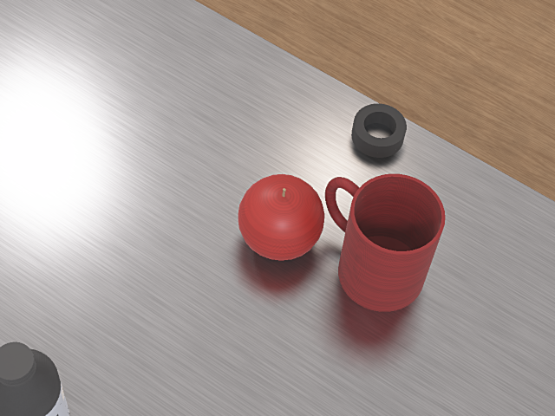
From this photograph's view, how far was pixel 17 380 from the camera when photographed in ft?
2.607

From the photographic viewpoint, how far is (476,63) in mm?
2293

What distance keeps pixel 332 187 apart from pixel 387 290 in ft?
0.335

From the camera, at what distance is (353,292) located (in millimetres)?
979

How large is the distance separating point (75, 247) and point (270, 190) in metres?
0.190

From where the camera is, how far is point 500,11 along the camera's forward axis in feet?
7.789

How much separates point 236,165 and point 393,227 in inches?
6.57

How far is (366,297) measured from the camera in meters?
0.971

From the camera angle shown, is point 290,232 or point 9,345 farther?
point 290,232

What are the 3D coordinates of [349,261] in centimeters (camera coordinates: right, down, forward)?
(6.3, 4.6, 95.0)

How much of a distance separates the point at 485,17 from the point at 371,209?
1.490m

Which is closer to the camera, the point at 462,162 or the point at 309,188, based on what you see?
the point at 309,188

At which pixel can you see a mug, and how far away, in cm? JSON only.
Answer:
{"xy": [391, 226], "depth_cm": 100.6}

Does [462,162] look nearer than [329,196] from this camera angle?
No

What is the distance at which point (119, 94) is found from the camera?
109.8 cm

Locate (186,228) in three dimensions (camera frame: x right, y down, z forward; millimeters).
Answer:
(-85, 19, 1020)

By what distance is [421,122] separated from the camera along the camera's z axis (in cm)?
220.3

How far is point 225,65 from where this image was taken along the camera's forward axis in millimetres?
1126
